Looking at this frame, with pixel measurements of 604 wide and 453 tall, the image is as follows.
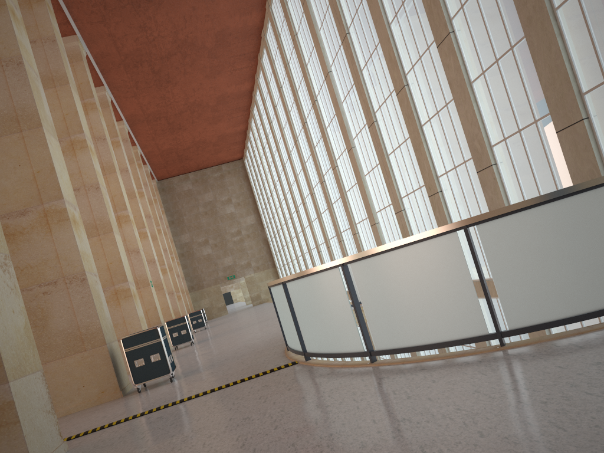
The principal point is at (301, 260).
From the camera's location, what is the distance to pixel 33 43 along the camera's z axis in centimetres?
2081

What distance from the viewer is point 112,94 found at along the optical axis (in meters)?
35.6

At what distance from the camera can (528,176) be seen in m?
12.0

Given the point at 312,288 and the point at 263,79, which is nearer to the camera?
the point at 312,288

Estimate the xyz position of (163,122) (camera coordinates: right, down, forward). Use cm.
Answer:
(-1160, -1150, 4357)

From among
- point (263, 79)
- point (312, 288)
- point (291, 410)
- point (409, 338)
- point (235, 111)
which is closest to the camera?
point (291, 410)

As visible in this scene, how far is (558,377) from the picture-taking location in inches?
200

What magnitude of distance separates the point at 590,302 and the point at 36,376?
837cm

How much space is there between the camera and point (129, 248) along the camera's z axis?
27112 mm

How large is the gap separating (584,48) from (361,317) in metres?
6.38

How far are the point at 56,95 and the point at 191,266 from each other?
41049 mm

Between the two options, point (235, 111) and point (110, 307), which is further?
point (235, 111)

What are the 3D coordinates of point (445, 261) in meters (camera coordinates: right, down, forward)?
(1.96, 0.00, 7.15)

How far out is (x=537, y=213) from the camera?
656cm

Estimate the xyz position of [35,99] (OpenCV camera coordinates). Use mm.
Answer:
(-7339, -4446, 14385)

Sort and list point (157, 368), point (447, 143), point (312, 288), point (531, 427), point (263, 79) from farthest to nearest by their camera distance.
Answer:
point (263, 79) → point (447, 143) → point (157, 368) → point (312, 288) → point (531, 427)

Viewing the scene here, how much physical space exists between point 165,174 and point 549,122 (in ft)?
174

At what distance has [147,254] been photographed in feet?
110

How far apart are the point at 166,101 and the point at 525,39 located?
1305 inches

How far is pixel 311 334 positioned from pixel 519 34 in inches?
300

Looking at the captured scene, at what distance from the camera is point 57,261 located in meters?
14.1

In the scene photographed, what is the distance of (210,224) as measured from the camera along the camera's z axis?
6179 cm
